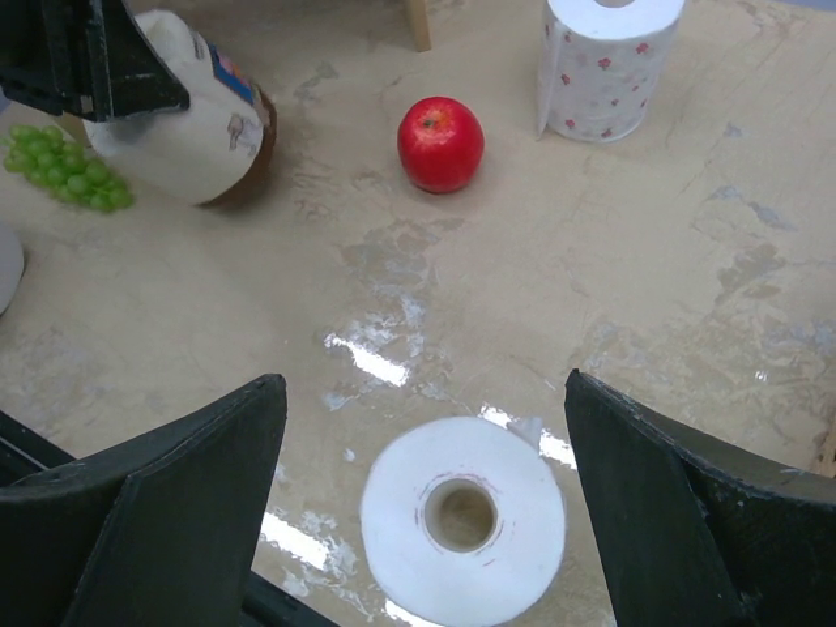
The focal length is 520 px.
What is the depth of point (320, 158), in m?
0.519
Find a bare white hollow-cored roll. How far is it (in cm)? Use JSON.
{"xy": [392, 515], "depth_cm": 27.7}
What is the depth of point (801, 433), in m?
0.373
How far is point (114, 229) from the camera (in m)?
0.519
